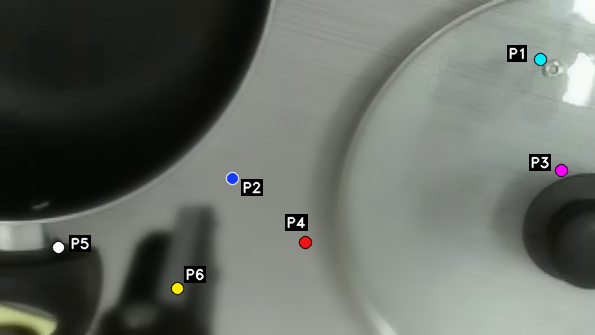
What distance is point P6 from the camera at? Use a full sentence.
The estimated depth of point P6 from the camera is 0.125 m.
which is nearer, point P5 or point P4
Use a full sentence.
Between point P4 and point P5, the nearer to the camera turns out to be point P5.
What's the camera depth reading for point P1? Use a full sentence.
Point P1 lies at roughly 0.417 m from the camera.
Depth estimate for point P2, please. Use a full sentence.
Point P2 appears at a camera distance of 0.451 m.
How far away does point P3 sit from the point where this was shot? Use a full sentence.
From the lens, point P3 is about 0.437 m away.
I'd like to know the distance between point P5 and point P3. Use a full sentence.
Between point P5 and point P3, the distance is 0.268 m.
